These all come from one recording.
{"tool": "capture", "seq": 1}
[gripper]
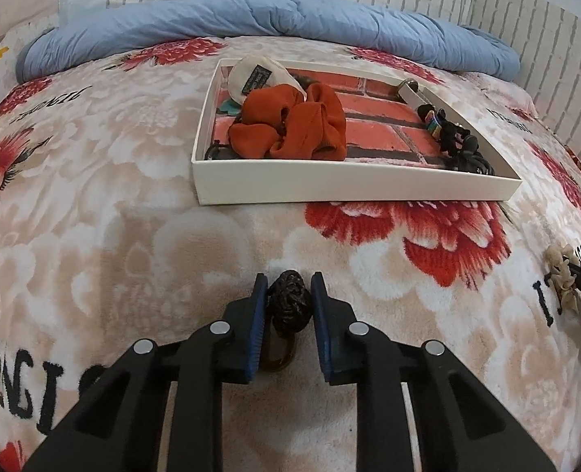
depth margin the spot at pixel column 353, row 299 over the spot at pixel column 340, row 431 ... 44 mm.
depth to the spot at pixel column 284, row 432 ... 88 mm.
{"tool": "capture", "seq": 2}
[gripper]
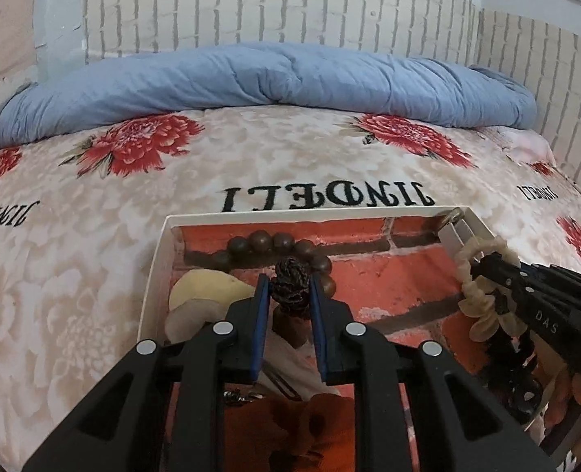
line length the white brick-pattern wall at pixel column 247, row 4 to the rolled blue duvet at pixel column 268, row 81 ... 519 mm.
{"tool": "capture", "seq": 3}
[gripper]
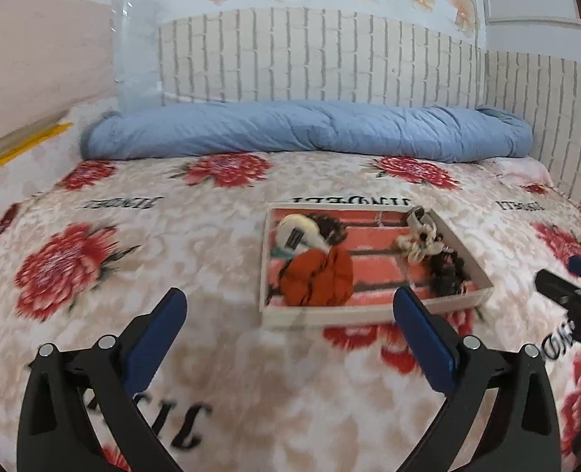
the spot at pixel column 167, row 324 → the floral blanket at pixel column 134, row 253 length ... 350 mm.
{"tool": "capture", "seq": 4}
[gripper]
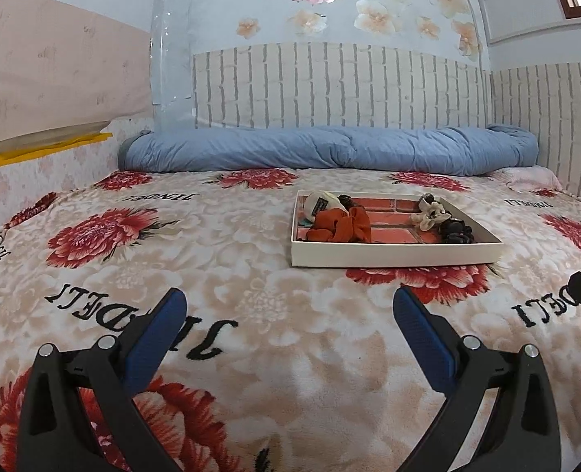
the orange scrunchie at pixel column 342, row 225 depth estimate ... 315 mm.
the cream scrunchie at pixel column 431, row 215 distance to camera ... 419 mm.
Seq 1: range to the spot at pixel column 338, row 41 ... 572 mm.
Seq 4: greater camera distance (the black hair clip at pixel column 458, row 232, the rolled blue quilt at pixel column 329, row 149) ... The rolled blue quilt.
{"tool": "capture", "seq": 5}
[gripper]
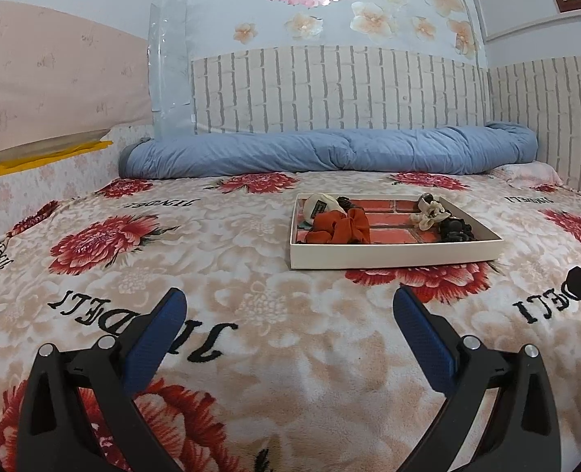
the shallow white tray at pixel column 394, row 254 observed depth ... 302 mm.
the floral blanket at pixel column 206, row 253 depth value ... 364 mm.
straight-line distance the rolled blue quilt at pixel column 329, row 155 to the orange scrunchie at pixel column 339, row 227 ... 641 mm.
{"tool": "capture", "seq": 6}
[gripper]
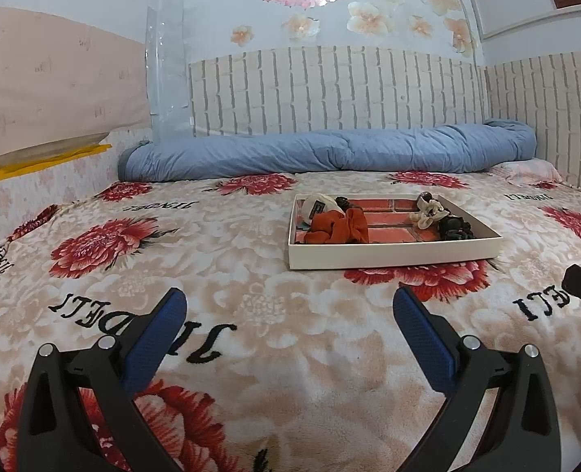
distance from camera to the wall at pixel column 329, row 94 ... 1173 mm.
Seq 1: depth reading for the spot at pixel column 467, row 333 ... 122 mm.
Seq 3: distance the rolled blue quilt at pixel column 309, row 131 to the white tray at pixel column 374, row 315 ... 669 mm.
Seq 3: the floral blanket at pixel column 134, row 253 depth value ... 368 mm.
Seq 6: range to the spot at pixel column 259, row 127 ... 1266 mm.
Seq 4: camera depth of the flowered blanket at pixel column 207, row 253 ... 349 mm.
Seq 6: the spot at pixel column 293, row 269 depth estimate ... 326 mm.
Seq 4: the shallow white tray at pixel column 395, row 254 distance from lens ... 302 mm.
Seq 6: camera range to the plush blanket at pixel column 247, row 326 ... 233 mm.
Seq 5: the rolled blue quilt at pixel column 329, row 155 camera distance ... 887 mm.
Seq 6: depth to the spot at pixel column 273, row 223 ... 468 mm.
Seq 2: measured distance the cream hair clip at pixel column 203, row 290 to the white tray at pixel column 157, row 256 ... 68 mm.
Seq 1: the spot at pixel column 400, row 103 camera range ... 319 mm.
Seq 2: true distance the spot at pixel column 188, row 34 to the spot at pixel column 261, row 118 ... 628 mm.
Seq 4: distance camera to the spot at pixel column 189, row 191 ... 670 mm.
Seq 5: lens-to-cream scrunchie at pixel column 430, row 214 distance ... 413 mm.
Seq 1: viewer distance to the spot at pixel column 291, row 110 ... 143 mm.
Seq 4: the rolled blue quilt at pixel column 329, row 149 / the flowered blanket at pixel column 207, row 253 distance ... 683 mm.
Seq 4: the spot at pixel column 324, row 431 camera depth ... 129 mm.
